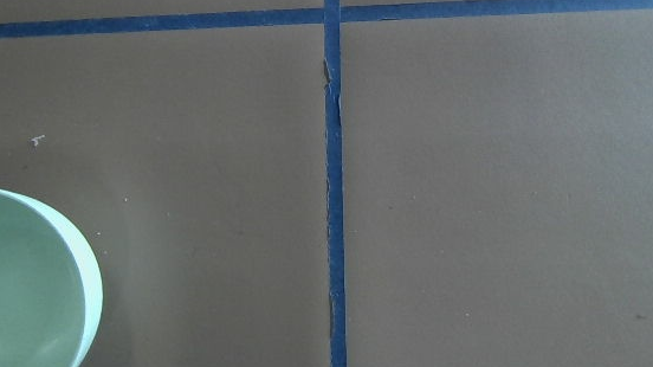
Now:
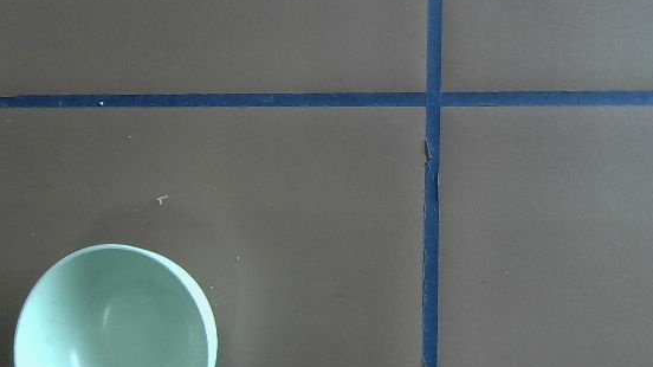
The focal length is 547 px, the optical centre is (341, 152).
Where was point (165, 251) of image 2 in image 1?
[42, 196]
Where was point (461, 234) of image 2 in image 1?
[366, 160]
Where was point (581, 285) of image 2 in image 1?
[491, 206]
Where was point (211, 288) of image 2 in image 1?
[98, 234]
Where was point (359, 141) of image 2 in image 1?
[252, 64]
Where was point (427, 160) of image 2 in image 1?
[327, 81]
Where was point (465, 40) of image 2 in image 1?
out of view
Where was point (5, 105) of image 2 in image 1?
out of view
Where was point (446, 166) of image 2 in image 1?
[348, 87]
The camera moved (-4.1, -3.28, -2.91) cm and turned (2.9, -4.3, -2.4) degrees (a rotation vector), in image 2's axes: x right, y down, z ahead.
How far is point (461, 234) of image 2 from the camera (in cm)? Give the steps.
In image 1: (366, 160)
Lens distortion: small
Corrected for the turn = (366, 160) rotated by (-2.9, 4.3, 2.4) degrees = (407, 190)
Disparity in x = 407 - 461 = -54 px
Pixels from centre = 407 - 341 = 66 px
Depth = (focal length * move right - pixels from centre * move ahead) / disparity = (547 * (-4.1) - 66 * (-2.91)) / (-54) = (-2242.7 - (-192.06)) / (-54) = -2050.64 / (-54) = 38.0 cm
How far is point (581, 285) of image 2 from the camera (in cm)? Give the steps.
In image 1: (491, 206)
Lens distortion: small
Corrected for the turn = (491, 206) rotated by (-2.9, 4.3, 2.4) degrees = (534, 243)
Disparity in x = 534 - 581 = -47 px
Pixels from centre = 534 - 341 = 193 px
Depth = (focal length * move right - pixels from centre * move ahead) / disparity = (547 * (-4.1) - 193 * (-2.91)) / (-47) = (-2242.7 - (-561.63)) / (-47) = -1681.07 / (-47) = 35.8 cm
